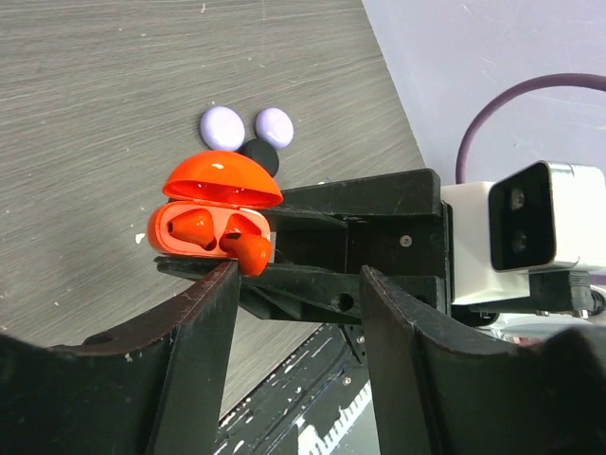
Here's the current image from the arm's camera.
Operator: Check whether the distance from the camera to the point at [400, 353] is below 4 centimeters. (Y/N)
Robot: N
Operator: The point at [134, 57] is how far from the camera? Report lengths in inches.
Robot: 14.1 inches
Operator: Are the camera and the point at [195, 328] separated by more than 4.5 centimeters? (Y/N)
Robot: Y
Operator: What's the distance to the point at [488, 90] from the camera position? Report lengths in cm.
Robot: 59.5 centimeters
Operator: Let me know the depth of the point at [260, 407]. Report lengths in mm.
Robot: 387 millimeters
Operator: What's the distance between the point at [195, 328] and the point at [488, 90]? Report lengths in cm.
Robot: 65.1 centimeters
